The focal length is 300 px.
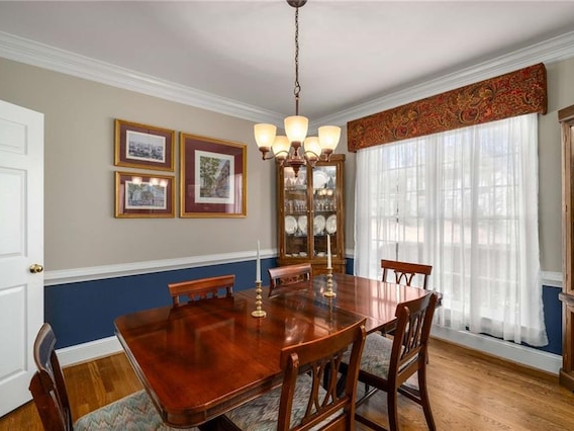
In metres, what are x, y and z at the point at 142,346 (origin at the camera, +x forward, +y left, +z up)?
(1.30, 0.62, -0.57)

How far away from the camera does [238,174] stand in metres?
3.64

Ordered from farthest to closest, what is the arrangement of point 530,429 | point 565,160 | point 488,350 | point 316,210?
1. point 316,210
2. point 488,350
3. point 565,160
4. point 530,429

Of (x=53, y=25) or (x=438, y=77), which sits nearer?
(x=53, y=25)

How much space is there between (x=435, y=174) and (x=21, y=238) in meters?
3.52

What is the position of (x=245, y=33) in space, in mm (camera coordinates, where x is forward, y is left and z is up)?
(2179, 304, 1332)

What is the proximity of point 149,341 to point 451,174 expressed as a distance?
286cm

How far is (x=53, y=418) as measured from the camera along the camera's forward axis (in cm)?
97

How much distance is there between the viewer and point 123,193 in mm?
2847

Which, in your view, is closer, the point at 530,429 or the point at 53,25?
the point at 530,429

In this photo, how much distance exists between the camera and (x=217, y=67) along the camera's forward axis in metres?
2.68

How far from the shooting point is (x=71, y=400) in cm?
214

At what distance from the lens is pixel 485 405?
200cm

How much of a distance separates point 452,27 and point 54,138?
127 inches

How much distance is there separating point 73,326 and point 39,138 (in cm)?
158

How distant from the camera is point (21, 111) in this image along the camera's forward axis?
2.13 metres

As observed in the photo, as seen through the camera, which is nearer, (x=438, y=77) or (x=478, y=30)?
(x=478, y=30)

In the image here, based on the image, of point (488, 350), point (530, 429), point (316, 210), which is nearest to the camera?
point (530, 429)

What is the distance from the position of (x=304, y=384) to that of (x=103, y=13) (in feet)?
8.53

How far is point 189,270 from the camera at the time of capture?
128 inches

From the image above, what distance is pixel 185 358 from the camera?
119 cm

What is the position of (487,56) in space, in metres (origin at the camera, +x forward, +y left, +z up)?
(2.45, -1.71, 1.35)

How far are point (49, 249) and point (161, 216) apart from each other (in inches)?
36.2
